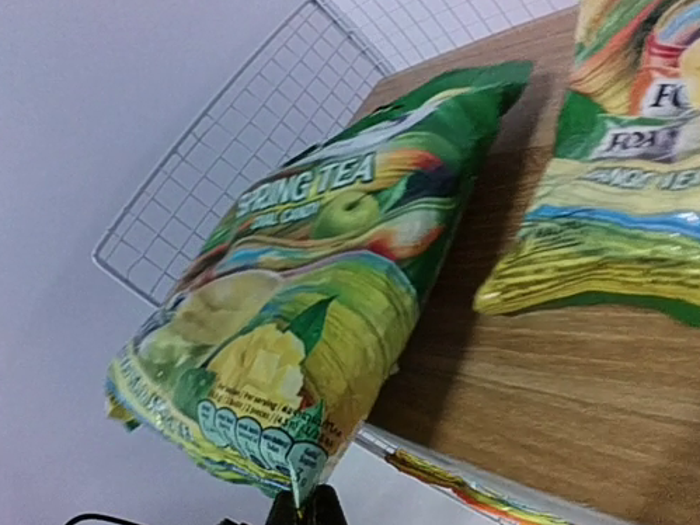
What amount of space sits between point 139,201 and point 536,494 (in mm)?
200

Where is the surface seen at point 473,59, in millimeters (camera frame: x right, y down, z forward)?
(62, -99, 218)

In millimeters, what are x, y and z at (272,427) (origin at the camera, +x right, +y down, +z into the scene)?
(-15, 33, 91)

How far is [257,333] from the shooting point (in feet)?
0.351

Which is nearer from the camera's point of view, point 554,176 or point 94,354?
point 554,176

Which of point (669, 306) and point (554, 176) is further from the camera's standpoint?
point (554, 176)

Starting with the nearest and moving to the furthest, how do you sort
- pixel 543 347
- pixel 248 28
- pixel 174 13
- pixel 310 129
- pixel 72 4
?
1. pixel 543 347
2. pixel 310 129
3. pixel 72 4
4. pixel 174 13
5. pixel 248 28

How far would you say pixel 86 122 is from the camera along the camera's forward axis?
0.469 metres

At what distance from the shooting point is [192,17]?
1.660 feet

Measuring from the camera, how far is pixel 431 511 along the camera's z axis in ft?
1.736

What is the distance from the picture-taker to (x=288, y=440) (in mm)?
88

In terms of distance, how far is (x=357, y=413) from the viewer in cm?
9.7

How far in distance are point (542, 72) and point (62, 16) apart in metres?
0.517

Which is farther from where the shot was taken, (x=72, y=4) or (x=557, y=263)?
(x=72, y=4)

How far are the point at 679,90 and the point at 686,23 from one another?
0.071ft

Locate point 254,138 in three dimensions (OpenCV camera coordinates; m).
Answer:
(-0.050, -0.066, 0.245)

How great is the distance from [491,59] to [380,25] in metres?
0.087

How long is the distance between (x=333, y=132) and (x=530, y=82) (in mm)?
134

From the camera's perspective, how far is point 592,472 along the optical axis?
73 mm

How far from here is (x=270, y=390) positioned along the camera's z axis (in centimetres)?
9.6

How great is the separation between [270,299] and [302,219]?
31 millimetres

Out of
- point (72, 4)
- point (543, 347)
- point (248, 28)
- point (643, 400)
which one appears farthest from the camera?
point (248, 28)

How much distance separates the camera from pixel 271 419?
92 mm
